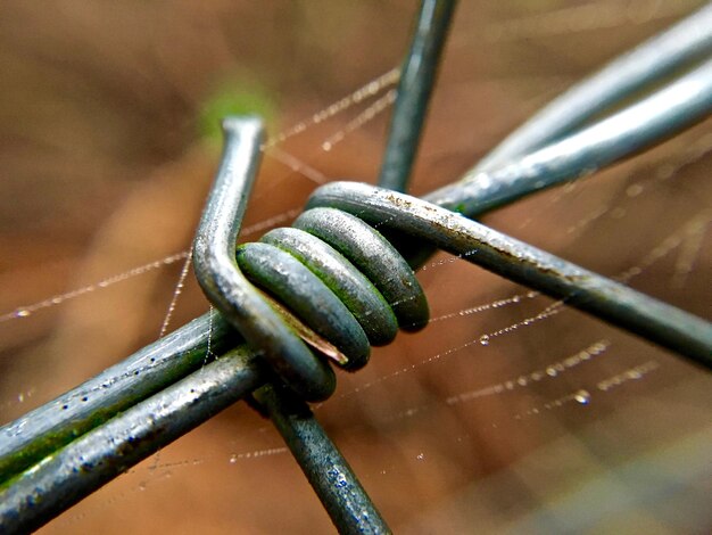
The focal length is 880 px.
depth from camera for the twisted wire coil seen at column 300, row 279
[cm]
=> 5.3 cm
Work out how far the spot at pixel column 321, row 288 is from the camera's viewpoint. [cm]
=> 5.3 cm
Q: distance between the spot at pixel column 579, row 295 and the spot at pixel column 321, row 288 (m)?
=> 0.017 m
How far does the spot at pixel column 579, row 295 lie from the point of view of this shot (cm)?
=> 5.7 cm
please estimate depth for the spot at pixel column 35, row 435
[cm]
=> 5.1 cm
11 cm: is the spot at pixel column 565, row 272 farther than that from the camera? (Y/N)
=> N
